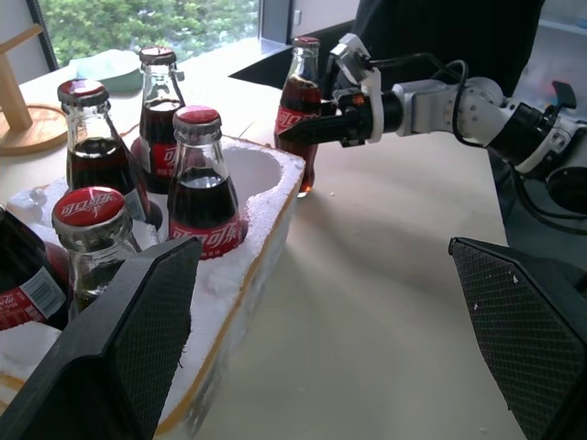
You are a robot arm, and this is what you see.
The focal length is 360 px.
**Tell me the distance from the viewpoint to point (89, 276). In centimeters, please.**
15.9

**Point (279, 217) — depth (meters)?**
0.286

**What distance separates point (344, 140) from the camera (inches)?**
15.6

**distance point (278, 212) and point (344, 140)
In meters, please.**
0.153

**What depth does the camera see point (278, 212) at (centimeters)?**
28.5

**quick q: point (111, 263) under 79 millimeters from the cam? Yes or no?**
no

